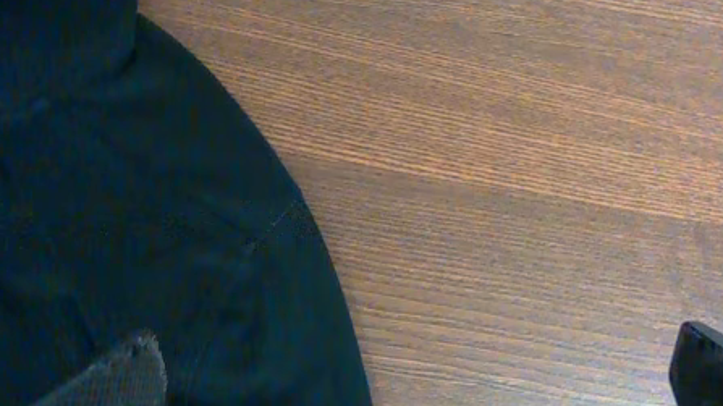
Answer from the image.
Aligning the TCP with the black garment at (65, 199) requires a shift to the left.
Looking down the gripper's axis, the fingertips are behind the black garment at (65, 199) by 15 cm.
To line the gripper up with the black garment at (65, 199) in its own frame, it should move 17 cm to the left and 5 cm down.
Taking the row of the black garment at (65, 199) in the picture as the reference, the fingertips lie below it.
